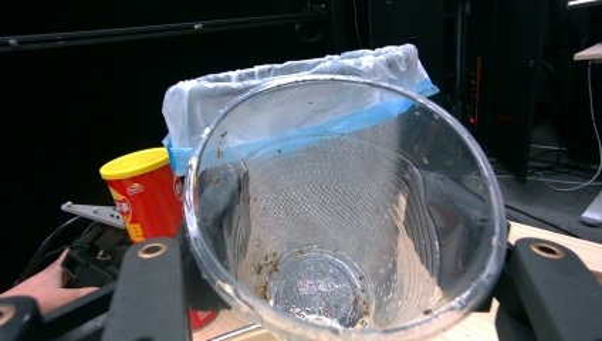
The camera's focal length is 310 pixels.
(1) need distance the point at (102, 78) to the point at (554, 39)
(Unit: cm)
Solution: roughly 209.2 cm
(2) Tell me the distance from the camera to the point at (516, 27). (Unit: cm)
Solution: roughly 150.8 cm
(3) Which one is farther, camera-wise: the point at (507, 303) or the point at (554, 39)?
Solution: the point at (554, 39)
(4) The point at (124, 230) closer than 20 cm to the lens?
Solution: no
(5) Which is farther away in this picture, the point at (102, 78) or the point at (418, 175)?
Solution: the point at (102, 78)
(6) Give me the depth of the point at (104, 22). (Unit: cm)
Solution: roughly 101.6 cm
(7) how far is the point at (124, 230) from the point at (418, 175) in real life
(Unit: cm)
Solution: roughly 40.4 cm
